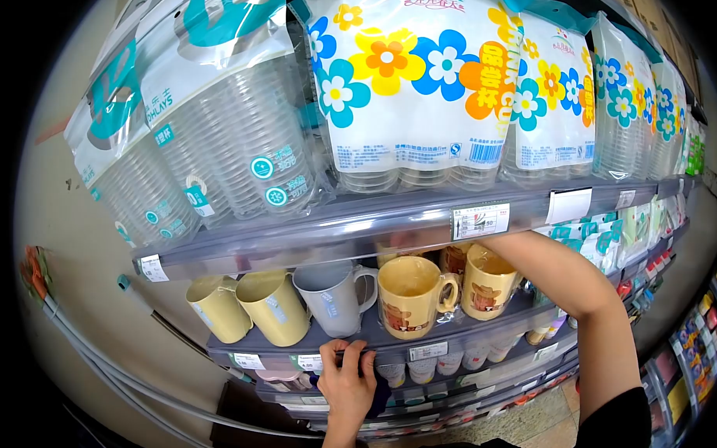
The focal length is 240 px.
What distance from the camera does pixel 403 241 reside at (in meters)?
0.341

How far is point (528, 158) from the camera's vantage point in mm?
174

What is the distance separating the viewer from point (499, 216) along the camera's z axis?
0.193 meters

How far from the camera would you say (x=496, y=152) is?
0.168 metres

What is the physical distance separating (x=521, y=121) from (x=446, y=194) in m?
0.101

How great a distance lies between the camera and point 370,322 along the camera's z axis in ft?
1.165

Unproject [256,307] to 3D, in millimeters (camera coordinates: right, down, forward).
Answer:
(-144, 113, 298)

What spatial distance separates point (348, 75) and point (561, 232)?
0.410 meters

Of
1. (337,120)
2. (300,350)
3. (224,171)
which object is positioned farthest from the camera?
(300,350)

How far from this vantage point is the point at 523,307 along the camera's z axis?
0.306 meters

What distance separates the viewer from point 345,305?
1.058 ft

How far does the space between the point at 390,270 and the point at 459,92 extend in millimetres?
256

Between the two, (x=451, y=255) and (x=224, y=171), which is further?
(x=451, y=255)

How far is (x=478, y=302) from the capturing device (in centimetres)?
29.8

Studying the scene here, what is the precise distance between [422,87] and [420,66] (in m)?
0.015

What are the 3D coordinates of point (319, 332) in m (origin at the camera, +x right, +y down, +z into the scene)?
(-0.067, 0.176, 0.361)

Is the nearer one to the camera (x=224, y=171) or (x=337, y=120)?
(x=337, y=120)

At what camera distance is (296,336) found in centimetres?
33.9

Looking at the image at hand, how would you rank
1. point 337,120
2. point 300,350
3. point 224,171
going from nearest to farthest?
point 337,120 → point 224,171 → point 300,350

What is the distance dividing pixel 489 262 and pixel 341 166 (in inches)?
10.83

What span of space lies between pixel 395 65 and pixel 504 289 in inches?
11.80

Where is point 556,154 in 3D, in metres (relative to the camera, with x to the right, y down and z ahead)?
(0.191, -0.072, 0.169)
